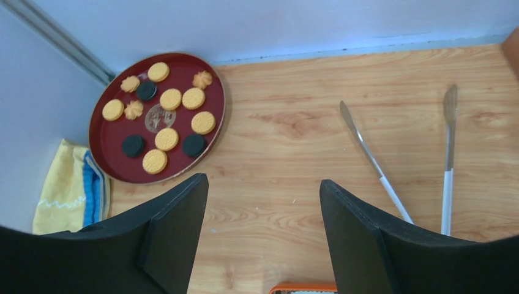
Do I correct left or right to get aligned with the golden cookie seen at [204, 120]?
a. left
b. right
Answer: a. left
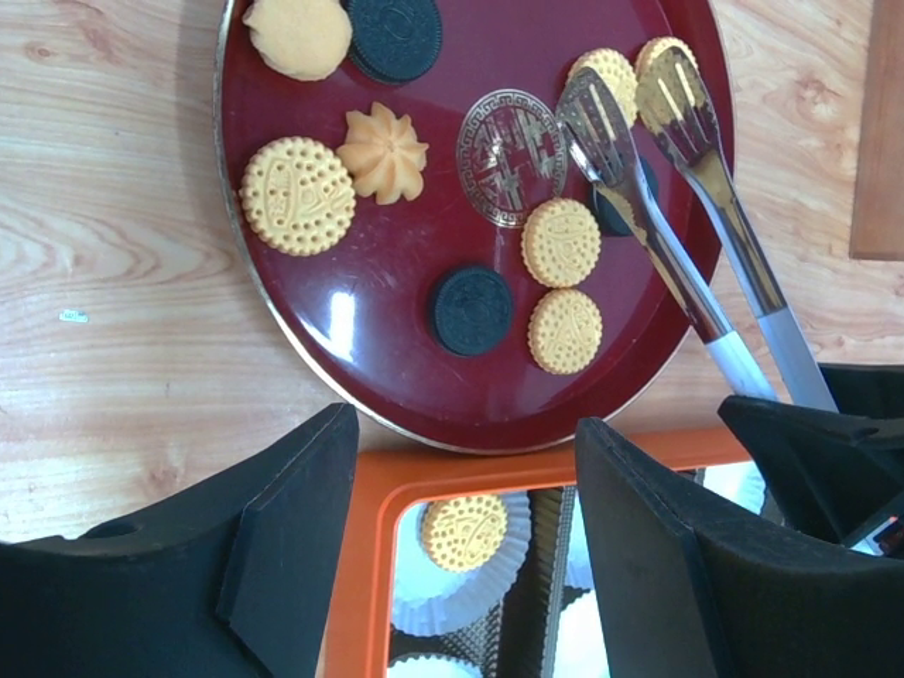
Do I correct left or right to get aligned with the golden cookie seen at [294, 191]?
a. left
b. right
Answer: a. left
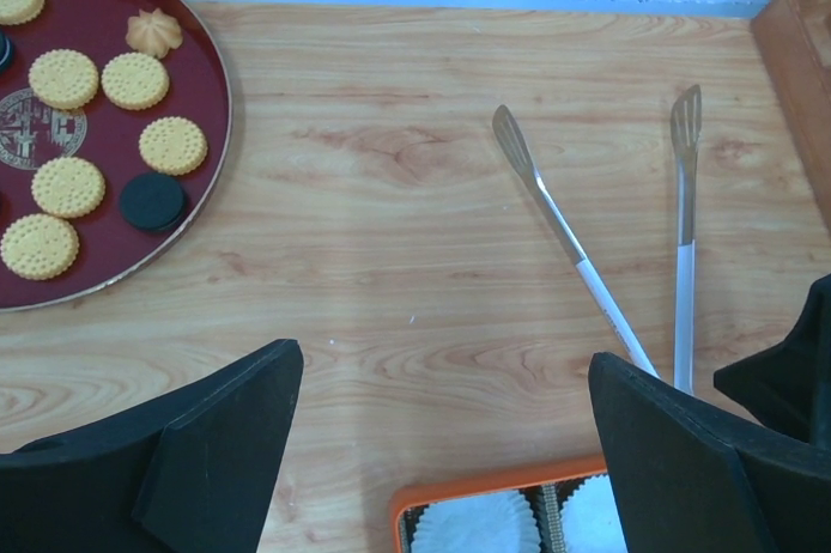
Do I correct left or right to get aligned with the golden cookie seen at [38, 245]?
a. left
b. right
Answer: a. left
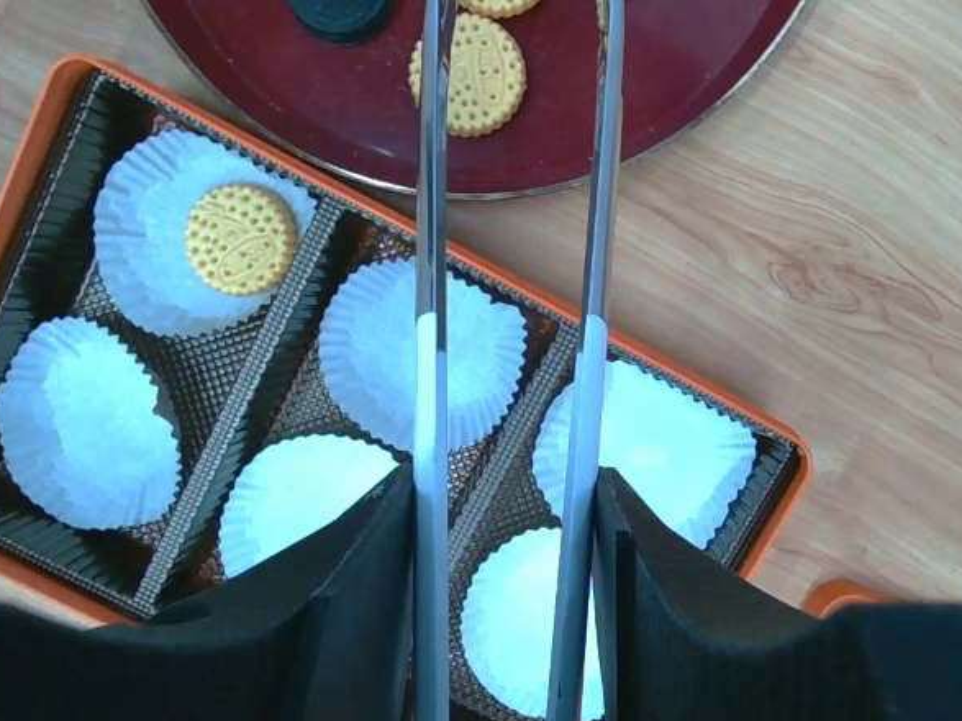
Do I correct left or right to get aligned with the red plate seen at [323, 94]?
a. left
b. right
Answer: a. left
